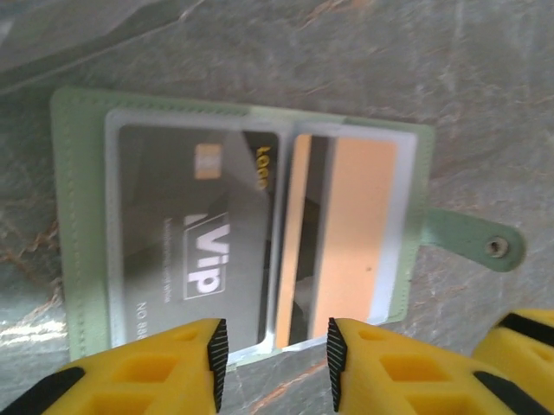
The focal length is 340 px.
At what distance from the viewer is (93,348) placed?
0.368ft

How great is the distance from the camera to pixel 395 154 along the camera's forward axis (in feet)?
0.510

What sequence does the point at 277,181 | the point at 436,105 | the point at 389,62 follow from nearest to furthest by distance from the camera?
the point at 277,181 < the point at 389,62 < the point at 436,105

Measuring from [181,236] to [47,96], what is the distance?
0.056 metres

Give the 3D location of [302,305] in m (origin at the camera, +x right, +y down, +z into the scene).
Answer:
(0.012, 0.040, 0.141)

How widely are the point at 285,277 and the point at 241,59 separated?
0.265ft

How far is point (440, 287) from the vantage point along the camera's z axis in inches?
8.35

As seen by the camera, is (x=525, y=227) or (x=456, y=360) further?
(x=525, y=227)

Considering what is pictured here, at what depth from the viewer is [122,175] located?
104 mm

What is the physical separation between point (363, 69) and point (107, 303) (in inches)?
5.20

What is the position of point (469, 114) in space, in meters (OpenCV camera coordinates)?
(0.108, -0.052, 0.186)

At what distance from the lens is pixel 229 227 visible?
126mm

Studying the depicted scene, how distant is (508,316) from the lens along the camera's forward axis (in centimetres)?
11.5

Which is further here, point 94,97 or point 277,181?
point 277,181

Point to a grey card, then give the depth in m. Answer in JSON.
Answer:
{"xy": [190, 251], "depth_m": 0.121}

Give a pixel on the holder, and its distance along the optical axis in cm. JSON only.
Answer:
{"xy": [82, 224], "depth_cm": 10.2}

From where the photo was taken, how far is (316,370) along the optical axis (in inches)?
6.74

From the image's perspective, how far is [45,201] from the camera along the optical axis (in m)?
0.096

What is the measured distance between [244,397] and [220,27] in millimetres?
149
